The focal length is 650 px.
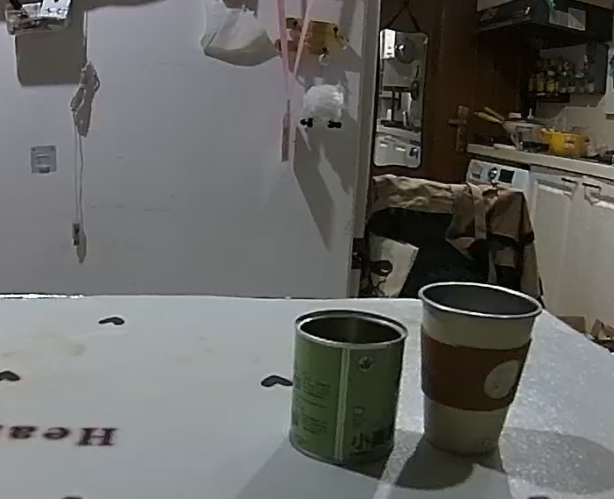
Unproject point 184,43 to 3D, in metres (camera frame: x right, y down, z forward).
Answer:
(-0.245, -0.422, 1.266)

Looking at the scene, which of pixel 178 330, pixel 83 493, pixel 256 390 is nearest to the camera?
pixel 83 493

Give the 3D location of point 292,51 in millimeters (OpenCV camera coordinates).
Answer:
(-28, -405, 1290)

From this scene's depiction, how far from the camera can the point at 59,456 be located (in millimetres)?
385

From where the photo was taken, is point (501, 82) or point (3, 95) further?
point (501, 82)

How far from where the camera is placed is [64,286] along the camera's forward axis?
132.3 centimetres

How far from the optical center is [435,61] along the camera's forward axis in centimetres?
345.9

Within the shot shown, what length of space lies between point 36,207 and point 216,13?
54.3 centimetres

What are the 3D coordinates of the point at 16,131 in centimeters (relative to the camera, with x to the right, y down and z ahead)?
(-60.0, -25.9, 125.3)

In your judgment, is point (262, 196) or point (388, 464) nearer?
point (388, 464)

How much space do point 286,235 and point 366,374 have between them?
98.7 cm

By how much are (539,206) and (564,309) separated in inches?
18.90

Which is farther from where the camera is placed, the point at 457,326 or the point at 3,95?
the point at 3,95

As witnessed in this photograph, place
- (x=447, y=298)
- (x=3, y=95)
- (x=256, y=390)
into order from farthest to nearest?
(x=3, y=95), (x=256, y=390), (x=447, y=298)

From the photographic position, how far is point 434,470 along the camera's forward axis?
396 mm

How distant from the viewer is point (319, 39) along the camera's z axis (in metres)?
1.291

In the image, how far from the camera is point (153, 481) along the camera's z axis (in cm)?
36.7

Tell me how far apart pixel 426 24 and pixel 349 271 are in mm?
2451

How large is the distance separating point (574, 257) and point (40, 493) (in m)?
2.358

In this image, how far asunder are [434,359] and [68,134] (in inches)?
42.39

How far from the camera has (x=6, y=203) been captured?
1277 mm

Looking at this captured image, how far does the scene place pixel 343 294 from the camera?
1.407 m

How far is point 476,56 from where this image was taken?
136.61 inches
